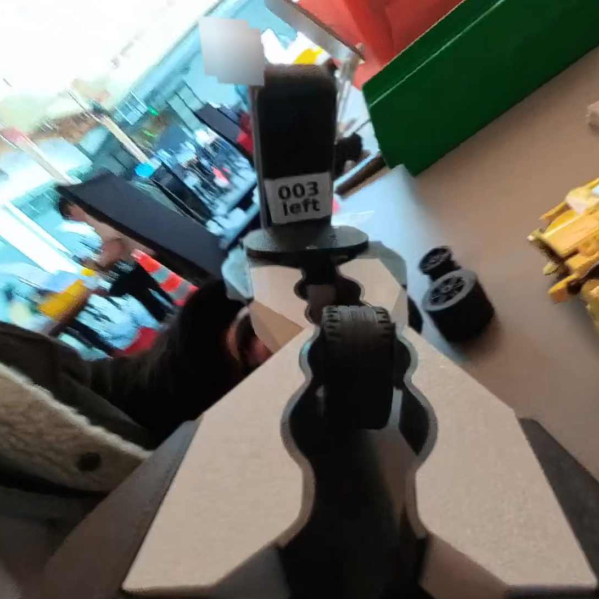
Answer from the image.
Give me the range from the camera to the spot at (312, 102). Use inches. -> 9.9 in
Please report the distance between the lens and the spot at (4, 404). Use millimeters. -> 296 mm
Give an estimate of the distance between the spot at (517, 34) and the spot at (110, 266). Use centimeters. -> 319.1 cm
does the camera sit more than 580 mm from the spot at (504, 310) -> No
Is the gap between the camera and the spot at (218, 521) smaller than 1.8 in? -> No
